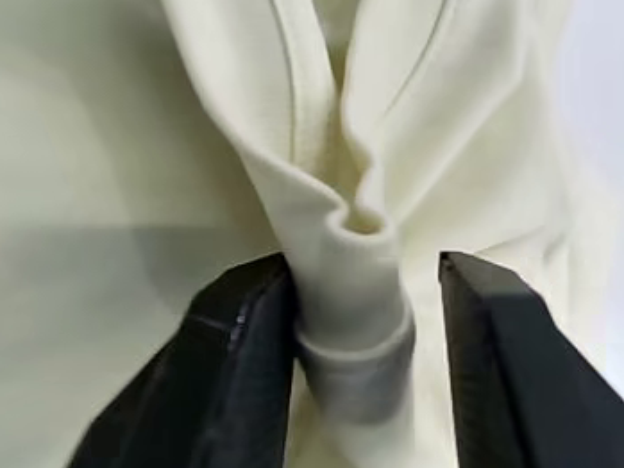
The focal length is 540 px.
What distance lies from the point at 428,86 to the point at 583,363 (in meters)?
0.06

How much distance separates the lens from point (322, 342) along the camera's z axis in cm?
8.3

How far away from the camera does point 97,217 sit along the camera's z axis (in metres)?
0.10

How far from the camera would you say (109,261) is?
10.0cm

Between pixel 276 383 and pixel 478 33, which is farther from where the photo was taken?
pixel 478 33

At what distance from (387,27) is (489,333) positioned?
0.192ft

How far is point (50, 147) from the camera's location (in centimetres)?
9.8

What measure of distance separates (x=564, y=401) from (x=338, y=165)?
0.156ft

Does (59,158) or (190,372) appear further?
(59,158)

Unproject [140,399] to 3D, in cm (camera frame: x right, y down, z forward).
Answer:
(-1.9, 1.8, 6.3)

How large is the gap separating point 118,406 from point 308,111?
5.0cm

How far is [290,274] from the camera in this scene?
8.1 cm

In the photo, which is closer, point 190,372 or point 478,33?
point 190,372

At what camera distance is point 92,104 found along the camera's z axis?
9.9 cm

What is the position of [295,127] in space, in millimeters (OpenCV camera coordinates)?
(-2, -17, 86)

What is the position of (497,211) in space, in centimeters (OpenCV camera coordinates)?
(4.4, -0.5, 12.5)

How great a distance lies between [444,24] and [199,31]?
0.153 ft

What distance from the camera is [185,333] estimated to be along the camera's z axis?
6.9cm

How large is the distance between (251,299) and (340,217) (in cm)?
1.7

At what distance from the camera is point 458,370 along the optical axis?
7.3 centimetres

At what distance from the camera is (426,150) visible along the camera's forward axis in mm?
100
